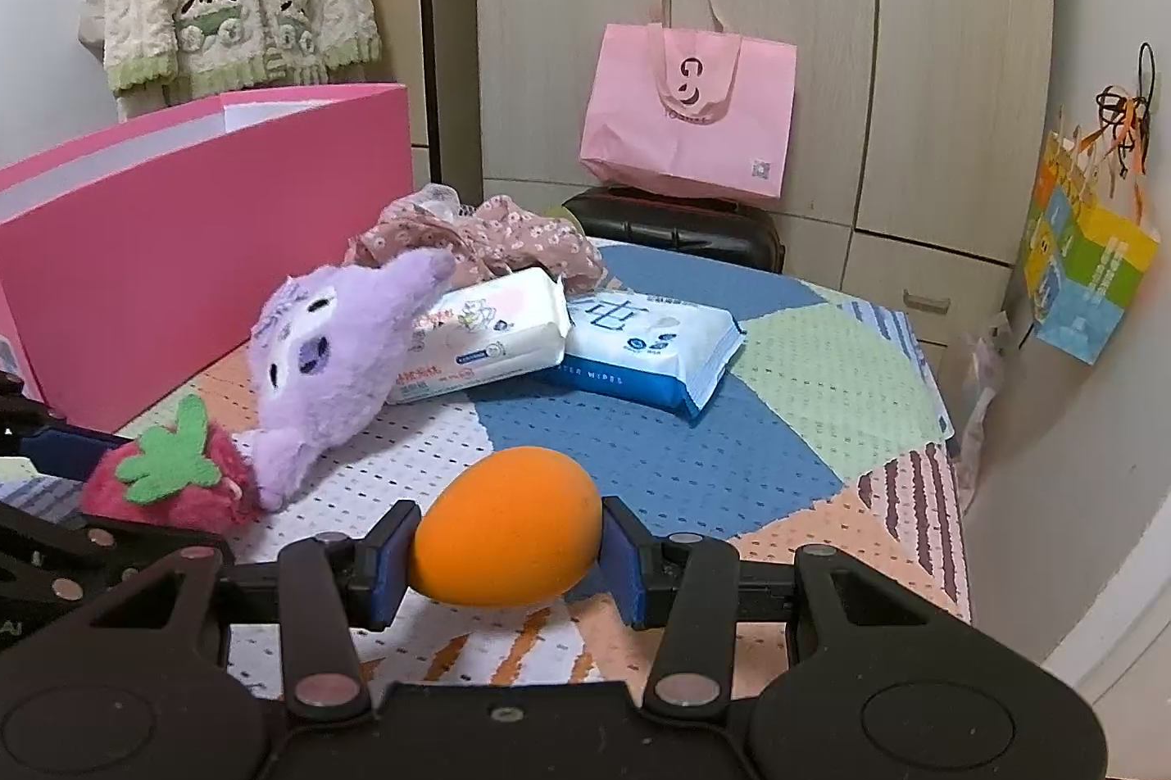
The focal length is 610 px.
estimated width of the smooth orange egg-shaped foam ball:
0.041 metres
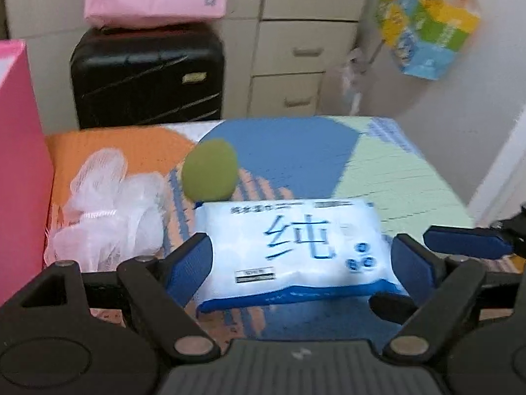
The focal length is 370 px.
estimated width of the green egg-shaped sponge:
0.038 metres
